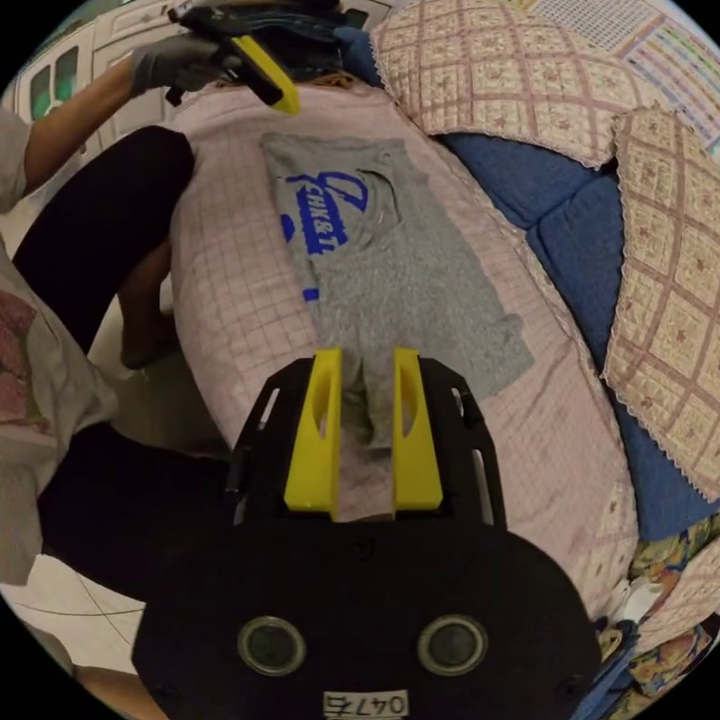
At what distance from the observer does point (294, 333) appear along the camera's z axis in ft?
1.141

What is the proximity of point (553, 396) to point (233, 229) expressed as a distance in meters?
0.736

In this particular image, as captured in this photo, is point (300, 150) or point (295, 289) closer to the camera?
point (295, 289)

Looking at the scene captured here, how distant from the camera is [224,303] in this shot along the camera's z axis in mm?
338

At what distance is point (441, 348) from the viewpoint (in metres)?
0.409

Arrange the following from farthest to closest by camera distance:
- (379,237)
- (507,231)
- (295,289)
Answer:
(507,231)
(379,237)
(295,289)

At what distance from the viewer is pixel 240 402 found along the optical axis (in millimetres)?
311

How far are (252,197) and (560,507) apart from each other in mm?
898

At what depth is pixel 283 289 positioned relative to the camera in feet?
1.180

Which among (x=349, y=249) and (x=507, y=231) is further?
(x=507, y=231)

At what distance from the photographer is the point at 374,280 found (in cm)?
40.7

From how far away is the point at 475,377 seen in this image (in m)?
0.415

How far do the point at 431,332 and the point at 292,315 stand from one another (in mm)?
226

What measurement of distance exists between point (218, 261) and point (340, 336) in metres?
0.232

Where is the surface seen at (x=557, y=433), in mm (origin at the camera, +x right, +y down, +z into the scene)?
(442, 170, 450)

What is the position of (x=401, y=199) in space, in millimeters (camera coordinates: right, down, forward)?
(90, -361, 499)

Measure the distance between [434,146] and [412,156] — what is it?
0.686ft

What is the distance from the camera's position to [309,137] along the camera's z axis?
1.561ft

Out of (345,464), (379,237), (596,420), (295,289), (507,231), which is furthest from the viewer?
(507,231)

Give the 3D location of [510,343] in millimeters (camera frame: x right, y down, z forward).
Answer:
(315, -33, 473)

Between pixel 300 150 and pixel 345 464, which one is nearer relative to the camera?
pixel 345 464

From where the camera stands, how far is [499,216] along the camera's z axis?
67.0 cm

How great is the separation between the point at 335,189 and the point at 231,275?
0.902ft
